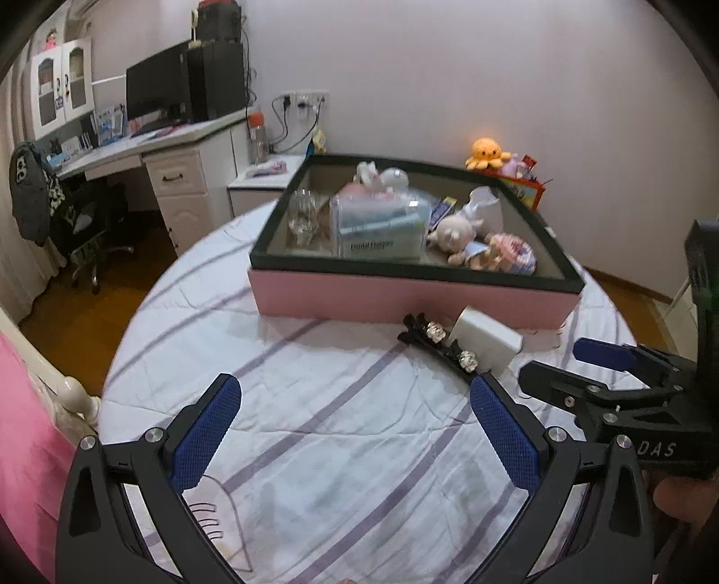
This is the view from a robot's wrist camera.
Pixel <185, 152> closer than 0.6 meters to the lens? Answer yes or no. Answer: No
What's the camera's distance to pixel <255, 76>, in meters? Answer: 0.989 meters
